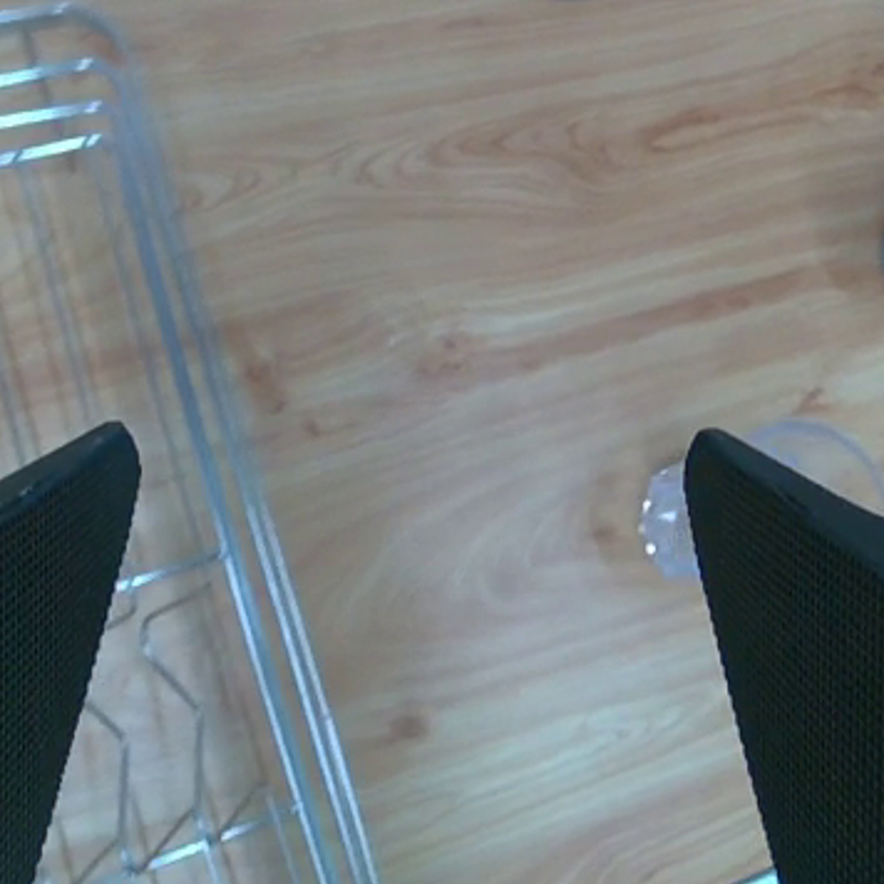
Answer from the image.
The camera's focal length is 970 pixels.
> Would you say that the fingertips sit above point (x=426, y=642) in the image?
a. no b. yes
b. yes
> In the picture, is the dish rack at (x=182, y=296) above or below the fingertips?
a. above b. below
a. above
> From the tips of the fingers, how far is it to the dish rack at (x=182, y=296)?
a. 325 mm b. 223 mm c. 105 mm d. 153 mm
a. 325 mm
